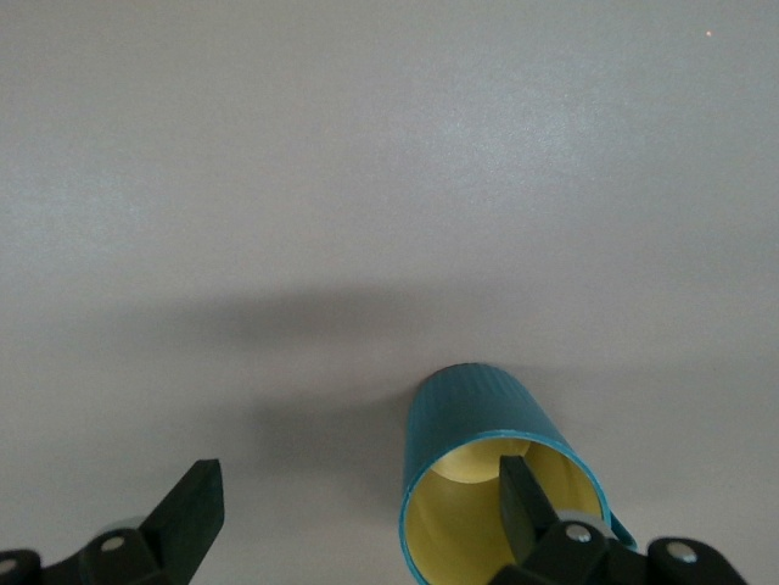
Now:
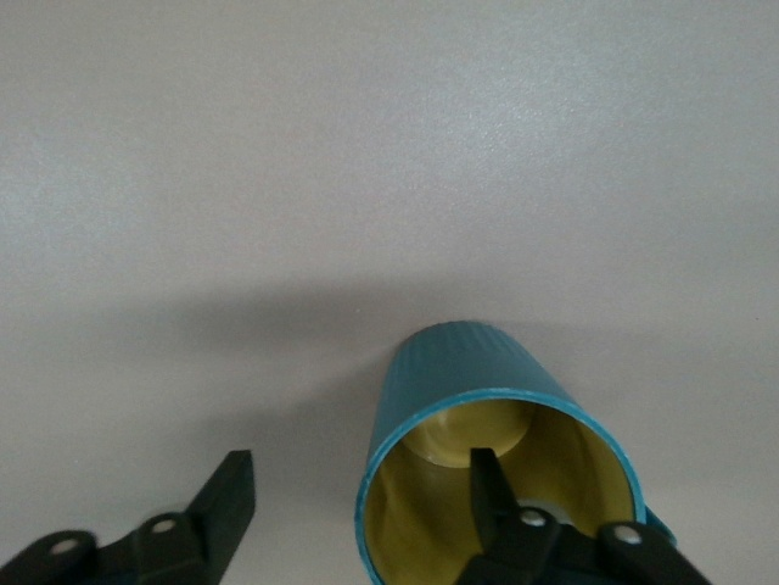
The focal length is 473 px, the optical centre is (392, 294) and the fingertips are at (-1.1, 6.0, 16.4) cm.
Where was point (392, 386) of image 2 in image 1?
[420, 424]
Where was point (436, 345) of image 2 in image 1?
[455, 388]
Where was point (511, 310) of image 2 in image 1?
[516, 351]
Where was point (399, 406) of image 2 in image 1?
[428, 442]
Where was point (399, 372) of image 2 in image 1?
[426, 412]
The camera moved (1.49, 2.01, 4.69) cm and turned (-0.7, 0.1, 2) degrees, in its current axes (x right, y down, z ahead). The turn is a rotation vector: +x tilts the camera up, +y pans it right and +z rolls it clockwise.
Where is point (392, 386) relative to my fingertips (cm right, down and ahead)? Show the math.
Same point in image 1: (420, 424)
Lens distortion: small
Corrected for the turn = (420, 424) rotated by (0.7, -0.1, -2) degrees = (423, 417)
Shift in x = 423 - 392 = 31 px
Pixels from centre = 423 - 392 = 31 px
Depth = (focal length * move right - pixels from centre * move ahead) / shift = (473 * 1.49 - 31 * 4.69) / 31 = (704.77 - 145.39) / 31 = 559.38 / 31 = 18.0 cm
Right of the camera = (x - centre x) * depth / focal length = (392 - 392) * 18.0 / 473 = 0.0 cm
Down from the camera = (y - centre y) * depth / focal length = (386 - 294) * 18.0 / 473 = 3.5 cm
From the fingertips = (right, down, depth) - fingertips = (0.0, 3.5, 18.0) - (-1.1, 6.0, 16.4) = (1.1, -2.5, 1.6) cm
Is that point where the fingertips would close? no
